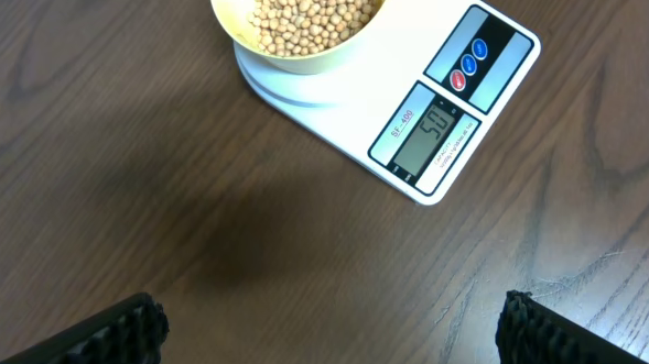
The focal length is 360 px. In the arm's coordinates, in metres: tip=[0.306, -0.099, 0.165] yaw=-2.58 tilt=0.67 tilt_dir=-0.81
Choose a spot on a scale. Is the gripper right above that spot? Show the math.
Scale: at (403, 108)
Going straight down, the gripper lands at: (368, 285)
Gap right in the image ≈ 0.028 m
Gap up in the image ≈ 0.125 m
Image right, in the arm's axes = (cos(yaw), sin(yaw)) = (cos(-2.58), sin(-2.58)) = (-0.846, -0.533)
Image up, in the arm's axes = (-sin(yaw), cos(yaw)) = (0.533, -0.846)
Move = gap right × image right + gap up × image up = 0.028 × (-0.846, -0.533) + 0.125 × (0.533, -0.846) = (0.043, -0.121) m
New position = tip + move = (0.306, -0.099) + (0.043, -0.121) = (0.349, -0.220) m
Distance to move = √(0.043² + (-0.121)²) = 0.128 m
Lined up (within 0.02 m)? 0.128 ≥ 0.02, so no
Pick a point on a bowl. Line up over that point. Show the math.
Bowl: at (305, 63)
Going straight down, the gripper lands at: (368, 285)
Gap right in the image ≈ -0.032 m
Gap up in the image ≈ 0.136 m
Image right, in the arm's axes = (cos(yaw), sin(yaw)) = (cos(-2.58), sin(-2.58)) = (-0.846, -0.533)
Image up, in the arm's axes = (-sin(yaw), cos(yaw)) = (0.533, -0.846)
Move = gap right × image right + gap up × image up = -0.032 × (-0.846, -0.533) + 0.136 × (0.533, -0.846) = (0.100, -0.098) m
New position = tip + move = (0.306, -0.099) + (0.100, -0.098) = (0.406, -0.197) m
Distance to move = √(0.100² + (-0.098)²) = 0.140 m
Already lined up (within 0.02 m)? 0.140 ≥ 0.02, so no
